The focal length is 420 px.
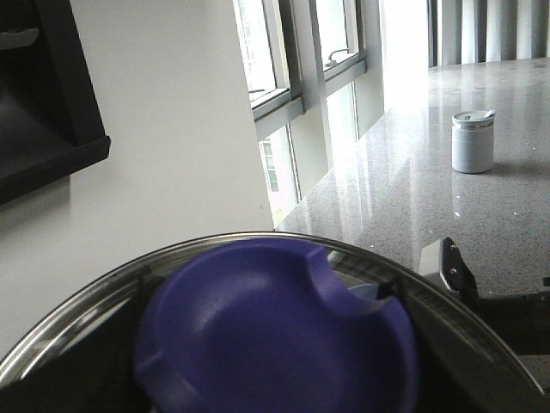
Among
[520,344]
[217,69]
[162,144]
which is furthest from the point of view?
[217,69]

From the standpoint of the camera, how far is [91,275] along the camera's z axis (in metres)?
0.499

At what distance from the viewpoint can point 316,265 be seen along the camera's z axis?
0.107 m

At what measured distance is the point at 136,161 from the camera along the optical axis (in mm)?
546

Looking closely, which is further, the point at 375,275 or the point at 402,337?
the point at 375,275

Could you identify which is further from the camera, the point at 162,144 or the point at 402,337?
the point at 162,144

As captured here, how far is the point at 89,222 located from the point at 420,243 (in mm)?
558

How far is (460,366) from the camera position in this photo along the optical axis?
0.075m

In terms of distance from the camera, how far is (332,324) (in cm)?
9.5

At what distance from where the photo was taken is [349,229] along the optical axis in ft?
2.810

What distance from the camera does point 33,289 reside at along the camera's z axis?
435 mm

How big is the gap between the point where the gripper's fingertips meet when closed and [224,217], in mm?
633

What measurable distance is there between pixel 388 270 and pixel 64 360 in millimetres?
135

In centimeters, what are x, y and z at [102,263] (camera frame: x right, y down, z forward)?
(-20.8, 8.9, 51.2)

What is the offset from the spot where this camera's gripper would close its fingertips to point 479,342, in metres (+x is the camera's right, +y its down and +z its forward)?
(0.075, 0.023, 0.041)

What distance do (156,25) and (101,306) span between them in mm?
469

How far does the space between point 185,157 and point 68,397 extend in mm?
585

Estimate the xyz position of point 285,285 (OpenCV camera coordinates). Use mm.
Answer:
(2, 24, 104)

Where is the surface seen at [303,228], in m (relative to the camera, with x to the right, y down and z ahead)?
(0.059, 0.081, 0.882)

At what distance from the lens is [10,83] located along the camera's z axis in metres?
0.373

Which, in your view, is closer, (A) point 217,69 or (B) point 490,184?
(A) point 217,69

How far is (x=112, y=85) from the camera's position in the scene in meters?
0.497

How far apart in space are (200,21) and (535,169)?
822 millimetres

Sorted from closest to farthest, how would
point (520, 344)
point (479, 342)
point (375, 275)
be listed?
point (479, 342)
point (375, 275)
point (520, 344)

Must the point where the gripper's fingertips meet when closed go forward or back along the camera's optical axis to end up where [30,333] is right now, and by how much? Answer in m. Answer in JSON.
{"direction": "forward", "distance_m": 0.038}

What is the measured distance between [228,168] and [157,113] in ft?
0.640

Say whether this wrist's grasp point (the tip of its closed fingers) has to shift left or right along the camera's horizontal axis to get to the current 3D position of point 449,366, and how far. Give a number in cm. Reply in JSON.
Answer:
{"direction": "right", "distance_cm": 3.1}
